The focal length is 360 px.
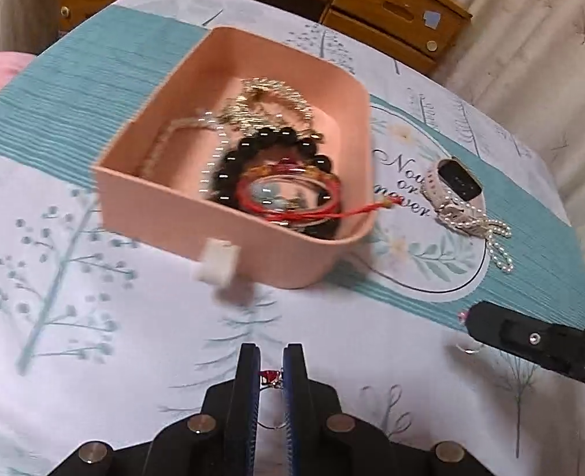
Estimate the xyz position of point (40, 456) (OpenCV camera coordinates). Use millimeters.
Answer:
(-111, 96, 105)

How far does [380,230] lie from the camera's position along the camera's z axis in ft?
0.81

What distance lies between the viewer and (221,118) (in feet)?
0.79

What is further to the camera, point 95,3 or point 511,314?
point 95,3

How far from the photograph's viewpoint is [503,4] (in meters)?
0.62

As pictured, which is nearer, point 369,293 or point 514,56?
point 369,293

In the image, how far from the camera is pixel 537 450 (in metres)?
0.20

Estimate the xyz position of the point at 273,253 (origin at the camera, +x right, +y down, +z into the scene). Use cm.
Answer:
(-0.9, 0.7, 16.9)

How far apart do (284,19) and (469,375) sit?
16.89 inches

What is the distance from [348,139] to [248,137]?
0.08 meters

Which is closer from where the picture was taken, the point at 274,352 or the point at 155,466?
the point at 155,466

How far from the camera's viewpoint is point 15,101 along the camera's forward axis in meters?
0.19

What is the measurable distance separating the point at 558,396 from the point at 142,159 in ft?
1.27

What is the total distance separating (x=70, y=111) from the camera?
205mm

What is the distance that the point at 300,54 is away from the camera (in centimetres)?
25.7

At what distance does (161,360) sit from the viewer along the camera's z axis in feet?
0.50

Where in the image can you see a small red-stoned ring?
[269,378]

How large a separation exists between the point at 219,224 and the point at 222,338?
0.06 m
